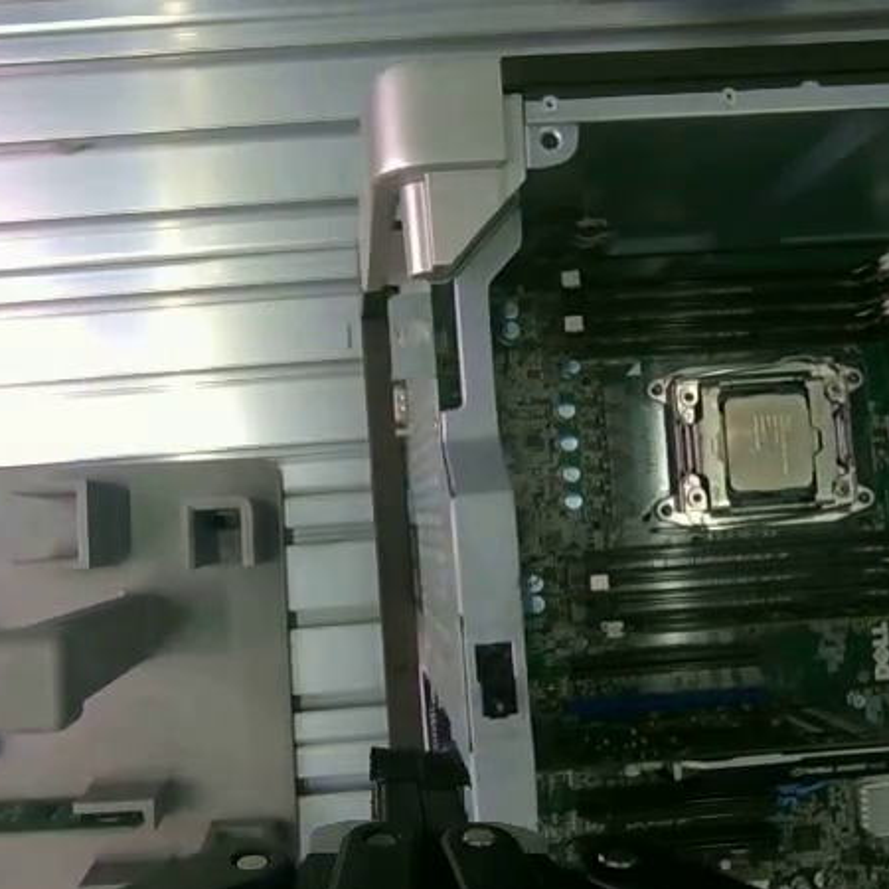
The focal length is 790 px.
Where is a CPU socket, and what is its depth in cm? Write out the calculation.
Location: (757, 433)
Edges: (668, 450), (850, 438)
Size in the image = √((850 - 668)² + (450 - 438)²) = 182 px
True size ≈ 8.5 cm
Depth = focal length × true size / size in the image = 790 × 8.5 / 182 = 36.9 cm
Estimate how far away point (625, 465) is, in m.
0.359
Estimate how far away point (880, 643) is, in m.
0.360
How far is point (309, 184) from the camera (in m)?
0.380
